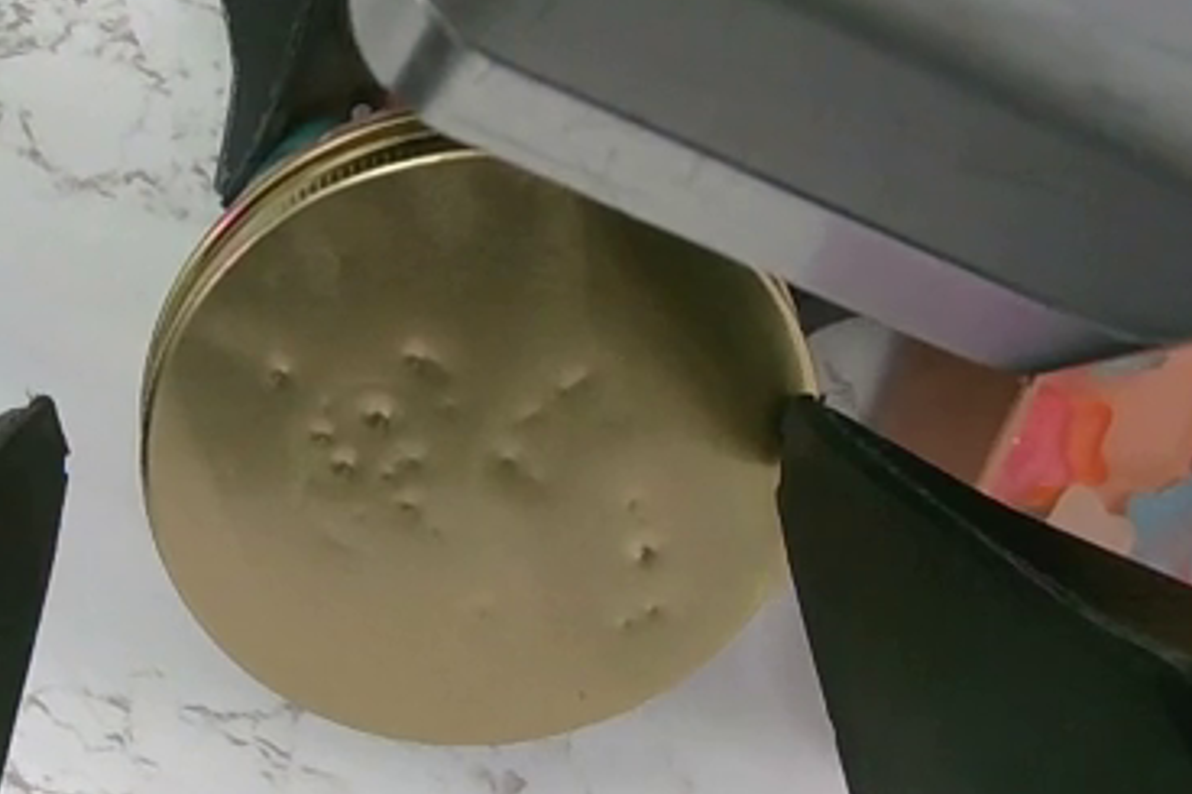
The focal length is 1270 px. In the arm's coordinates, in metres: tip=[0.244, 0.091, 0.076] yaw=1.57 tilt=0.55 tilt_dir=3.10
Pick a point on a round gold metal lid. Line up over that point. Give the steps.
Round gold metal lid: at (461, 416)
Spot straight below the gripper: (415, 452)
Offset right in the image: about 0.006 m
Offset up in the image: about 0.005 m
Image right, in the arm's axes = (cos(yaw), sin(yaw)) = (cos(1.57), sin(1.57)) = (0.001, 1.000)
Image up, in the arm's axes = (-sin(yaw), cos(yaw)) = (-1.000, 0.001)
Move = offset right * image right + offset up * image up = 0.006 * (0.001, 1.000) + 0.005 * (-1.000, 0.001) = (-0.005, 0.006) m
Goal = tip + move = (0.244, 0.091) + (-0.005, 0.006) = (0.239, 0.097) m
Length of the move = sqrt((-0.005)^2 + 0.006^2) = 0.008 m
Lined up before moving (within 0.02 m)? 0.008 < 0.02, so yes
